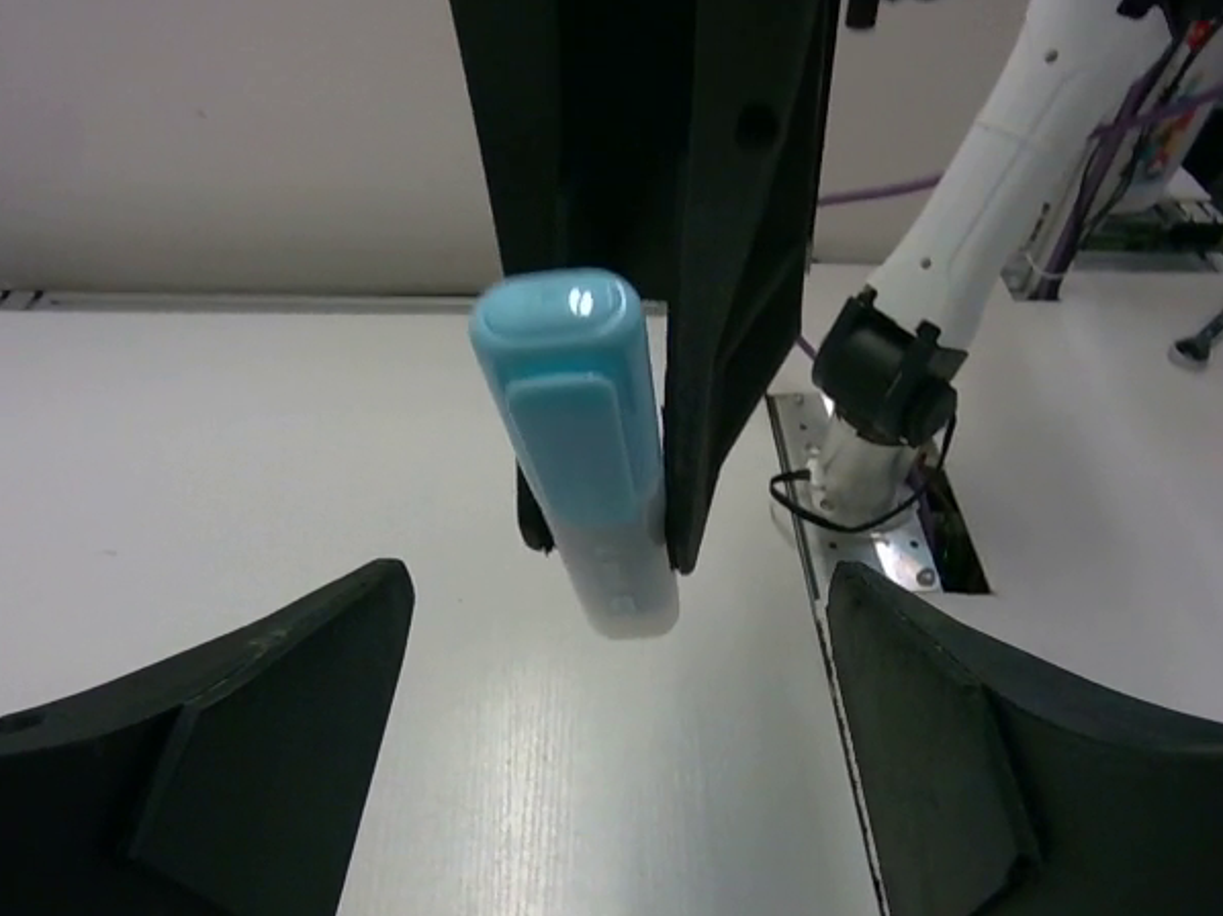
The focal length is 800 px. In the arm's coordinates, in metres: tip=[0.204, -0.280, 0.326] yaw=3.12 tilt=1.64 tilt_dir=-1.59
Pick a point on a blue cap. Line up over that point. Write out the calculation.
Blue cap: pixel (561, 344)
Spot straight below the gripper: (614, 576)
Gap right in the image ≈ -0.008 m
Gap up in the image ≈ -0.006 m, ignoring height (the point only appears above the landing spot because of the viewpoint)
Image right, in the arm's axes = (cos(yaw), sin(yaw)) = (cos(3.12), sin(3.12)) = (-1.000, 0.022)
Image up, in the arm's axes = (-sin(yaw), cos(yaw)) = (-0.022, -1.000)
Move = gap right × image right + gap up × image up = -0.008 × (-1.000, 0.022) + (-0.006) × (-0.022, -1.000) = (0.008, 0.006) m
Goal = tip + move = (0.204, -0.280) + (0.008, 0.006) = (0.212, -0.274) m
Distance to move = √(0.008² + 0.006²) = 0.010 m
Lined up already (within 0.02 m)? 0.010 < 0.02, so yes
